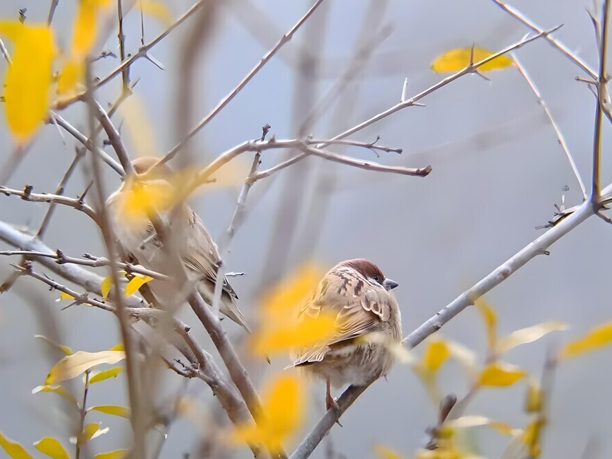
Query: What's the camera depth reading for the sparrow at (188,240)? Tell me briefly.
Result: The camera sees the sparrow at (188,240) at a depth of 62.4 centimetres.
